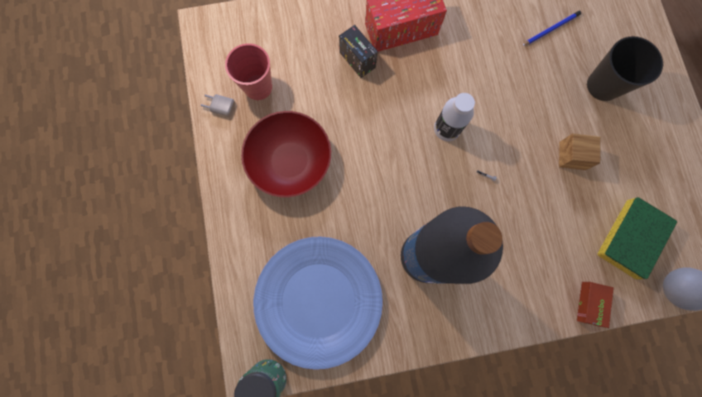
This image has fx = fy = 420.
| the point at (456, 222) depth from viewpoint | 45 cm. |
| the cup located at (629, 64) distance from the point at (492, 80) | 23 cm. |
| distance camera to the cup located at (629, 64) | 74 cm. |
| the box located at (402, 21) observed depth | 71 cm. |
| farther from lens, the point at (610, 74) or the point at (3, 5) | The point at (3, 5). |
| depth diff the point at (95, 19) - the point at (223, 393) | 24 cm. |
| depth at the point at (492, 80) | 77 cm. |
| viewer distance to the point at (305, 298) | 69 cm. |
